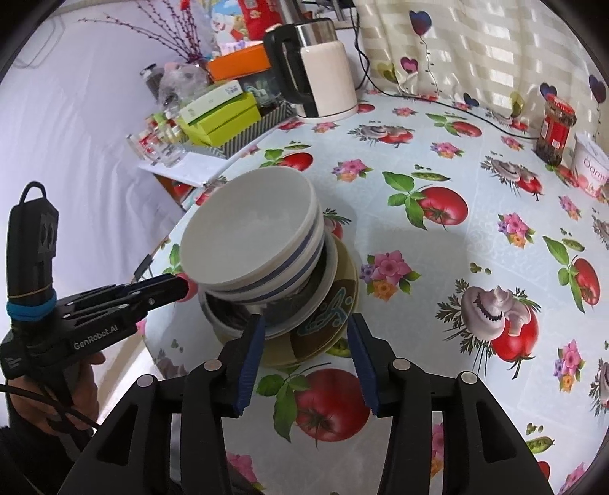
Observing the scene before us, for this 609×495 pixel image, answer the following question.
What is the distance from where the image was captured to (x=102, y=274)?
2.767 feet

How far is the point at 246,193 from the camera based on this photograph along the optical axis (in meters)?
0.188

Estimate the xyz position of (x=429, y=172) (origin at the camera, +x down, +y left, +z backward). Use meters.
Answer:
(-0.123, -0.178, -0.283)

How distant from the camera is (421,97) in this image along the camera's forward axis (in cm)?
43.5

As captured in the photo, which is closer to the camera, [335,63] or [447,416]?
[447,416]

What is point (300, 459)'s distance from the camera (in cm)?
14.9

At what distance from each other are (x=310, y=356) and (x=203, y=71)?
873mm

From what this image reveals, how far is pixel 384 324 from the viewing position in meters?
0.198

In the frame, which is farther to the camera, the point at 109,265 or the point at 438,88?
the point at 109,265

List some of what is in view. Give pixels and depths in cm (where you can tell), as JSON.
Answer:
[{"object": "red-lidded jar", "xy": [556, 131]}, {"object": "olive-tan plate", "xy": [324, 339], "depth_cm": 17.4}, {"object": "desk", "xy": [476, 286], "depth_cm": 18.5}, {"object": "white tub", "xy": [590, 168]}]

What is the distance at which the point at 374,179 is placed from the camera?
30.3 centimetres

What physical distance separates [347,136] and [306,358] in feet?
1.241

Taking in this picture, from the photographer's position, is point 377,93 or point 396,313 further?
point 377,93

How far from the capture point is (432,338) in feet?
0.580

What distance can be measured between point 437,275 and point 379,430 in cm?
15.5

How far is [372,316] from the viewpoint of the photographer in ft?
0.674

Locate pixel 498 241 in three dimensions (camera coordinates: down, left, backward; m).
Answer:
(-0.020, -0.221, -0.199)

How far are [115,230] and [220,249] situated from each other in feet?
3.588
